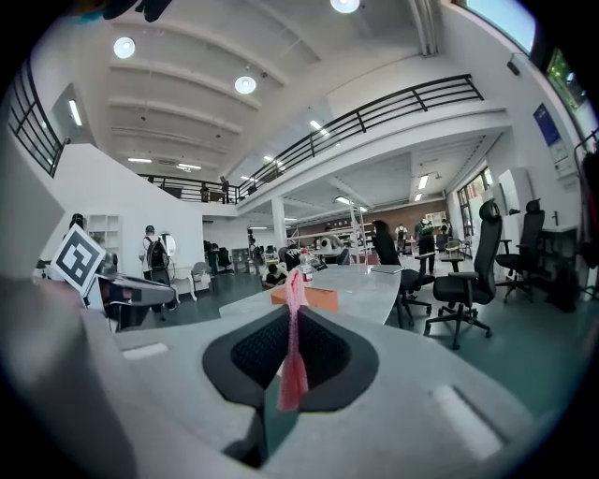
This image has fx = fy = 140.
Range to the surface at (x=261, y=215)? 232.4 inches
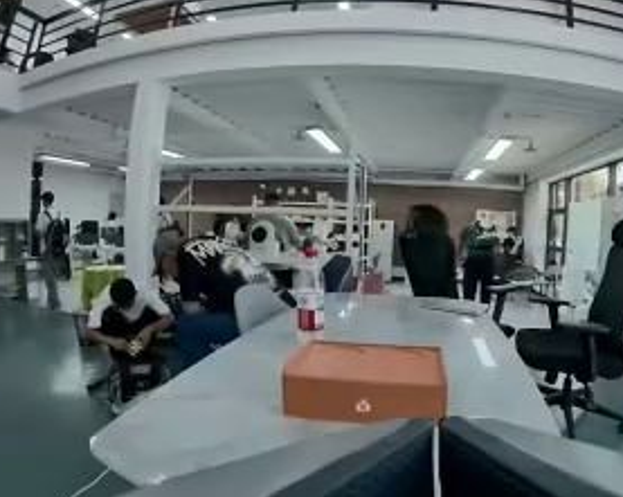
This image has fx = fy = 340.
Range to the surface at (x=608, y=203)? 113.3 inches
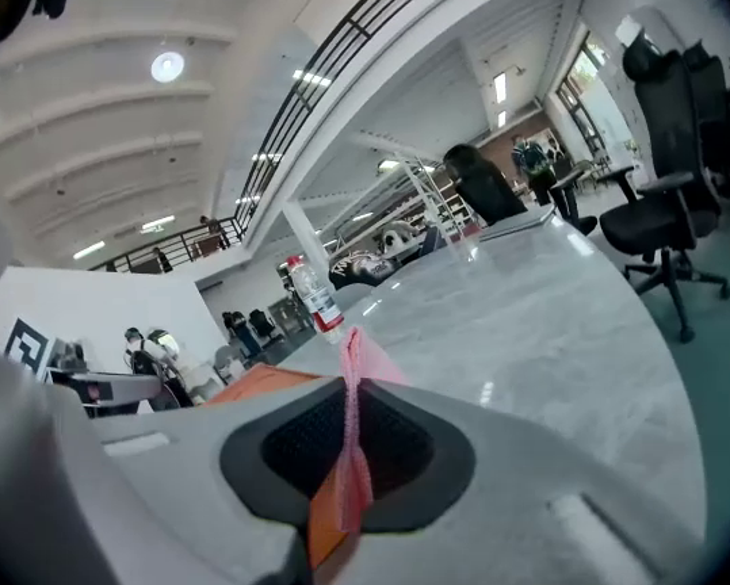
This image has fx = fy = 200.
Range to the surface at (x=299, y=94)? 83.3 inches
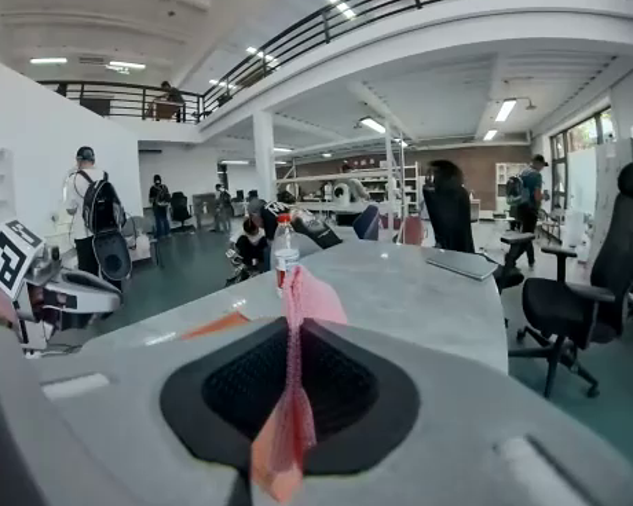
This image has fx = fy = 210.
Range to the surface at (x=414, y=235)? 105.9 inches
